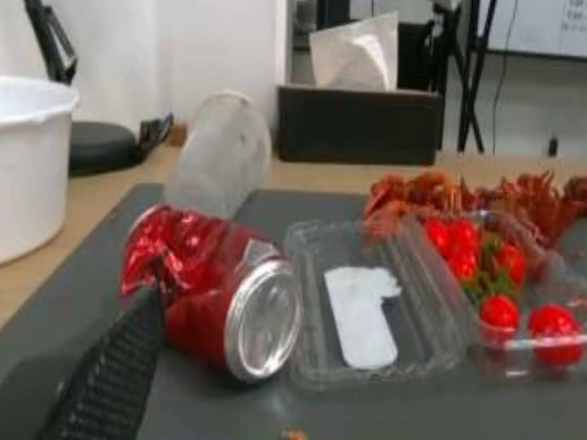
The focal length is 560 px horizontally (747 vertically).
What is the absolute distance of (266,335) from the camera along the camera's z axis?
315 millimetres

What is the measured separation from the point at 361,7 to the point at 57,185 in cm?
240.2

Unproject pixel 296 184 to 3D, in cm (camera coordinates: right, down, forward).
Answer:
(0.5, -3.2, 68.8)

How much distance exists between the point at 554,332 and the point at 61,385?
12.22 inches

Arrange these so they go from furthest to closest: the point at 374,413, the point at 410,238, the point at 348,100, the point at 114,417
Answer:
the point at 348,100, the point at 410,238, the point at 374,413, the point at 114,417

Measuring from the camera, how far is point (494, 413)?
0.30 m

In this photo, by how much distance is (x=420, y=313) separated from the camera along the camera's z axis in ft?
1.22

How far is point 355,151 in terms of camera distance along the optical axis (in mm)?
783

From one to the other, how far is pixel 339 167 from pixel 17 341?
0.48 m

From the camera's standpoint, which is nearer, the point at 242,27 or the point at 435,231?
the point at 435,231

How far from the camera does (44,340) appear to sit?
36.7cm

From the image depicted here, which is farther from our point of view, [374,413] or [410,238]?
[410,238]

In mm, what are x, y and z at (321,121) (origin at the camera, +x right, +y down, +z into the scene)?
(40, -102, 768)

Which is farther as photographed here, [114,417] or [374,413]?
[374,413]

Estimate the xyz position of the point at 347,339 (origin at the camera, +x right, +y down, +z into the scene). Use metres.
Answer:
(0.036, 0.059, 0.363)

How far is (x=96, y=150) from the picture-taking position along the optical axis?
0.70 m

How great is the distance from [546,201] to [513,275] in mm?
181

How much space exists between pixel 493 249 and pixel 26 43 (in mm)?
747

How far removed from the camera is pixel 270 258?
1.033ft

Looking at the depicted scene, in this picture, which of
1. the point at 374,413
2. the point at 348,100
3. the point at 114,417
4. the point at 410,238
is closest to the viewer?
the point at 114,417

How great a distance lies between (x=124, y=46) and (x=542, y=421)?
749 mm

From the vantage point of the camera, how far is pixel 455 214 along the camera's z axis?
1.661 ft

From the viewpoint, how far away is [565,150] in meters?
2.87
